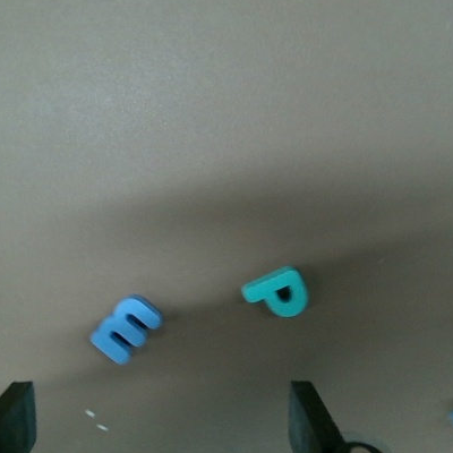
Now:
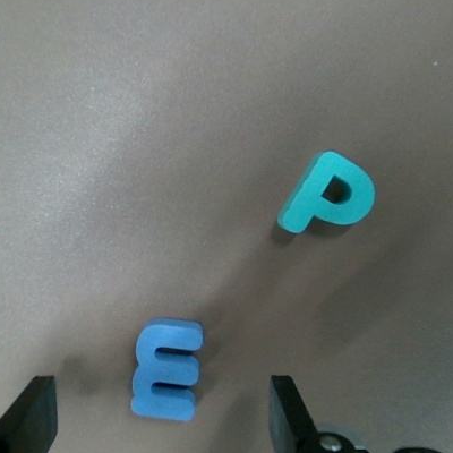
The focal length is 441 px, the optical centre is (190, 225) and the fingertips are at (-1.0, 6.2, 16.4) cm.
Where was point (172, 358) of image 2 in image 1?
[133, 324]
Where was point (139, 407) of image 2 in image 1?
[95, 338]
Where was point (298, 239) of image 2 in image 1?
[246, 305]
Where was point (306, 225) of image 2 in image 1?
[256, 301]
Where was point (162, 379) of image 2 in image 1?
[119, 332]
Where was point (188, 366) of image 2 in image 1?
[139, 334]
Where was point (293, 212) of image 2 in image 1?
[253, 290]
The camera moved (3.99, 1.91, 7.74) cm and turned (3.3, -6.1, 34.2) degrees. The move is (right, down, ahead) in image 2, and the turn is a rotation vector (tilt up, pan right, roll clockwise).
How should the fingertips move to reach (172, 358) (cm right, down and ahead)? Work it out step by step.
Same point in image 1: (133, 324)
Lens distortion: small
Corrected for the turn = (133, 324) rotated by (-3.3, 6.1, -34.2) degrees = (251, 351)
Disparity in x = 251 − 172 = 79 px
Pixels from centre = 251 − 190 = 61 px
Depth = (focal length × move right − pixels from centre × move ahead) / disparity = (441 × 3.99 − 61 × 7.74) / 79 = (1759.59 − 472.14) / 79 = 1287.45 / 79 = 16.3 cm
Right of the camera = (x − centre x) × depth / focal length = (172 − 190) × 16.3 / 441 = -0.7 cm
Down from the camera = (y − centre y) × depth / focal length = (358 − 225) × 16.3 / 441 = 4.9 cm
Offset = (right, down, depth) − fingertips = (-0.7, 4.9, 16.3) − (-1.0, 6.2, 16.4) = (0.3, -1.3, -0.1) cm
Would closing now pinch that exact spot? maybe
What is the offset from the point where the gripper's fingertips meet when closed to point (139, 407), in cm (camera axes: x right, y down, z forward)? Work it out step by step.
Same point in image 1: (95, 338)
Lens distortion: small
Corrected for the turn = (95, 338) rotated by (-3.3, 6.1, -34.2) degrees = (227, 384)
Disparity in x = 227 − 139 = 88 px
Pixels from centre = 227 − 190 = 37 px
Depth = (focal length × move right − pixels from centre × move ahead) / disparity = (441 × 3.99 − 37 × 7.74) / 88 = (1759.59 − 286.38) / 88 = 1473.21 / 88 = 16.7 cm
Right of the camera = (x − centre x) × depth / focal length = (139 − 190) × 16.7 / 441 = -1.9 cm
Down from the camera = (y − centre y) × depth / focal length = (407 − 225) × 16.7 / 441 = 6.9 cm
Offset = (right, down, depth) − fingertips = (-1.9, 6.9, 16.7) − (-1.0, 6.2, 16.4) = (-0.9, 0.7, 0.3) cm
Would closing now pinch that exact spot? yes
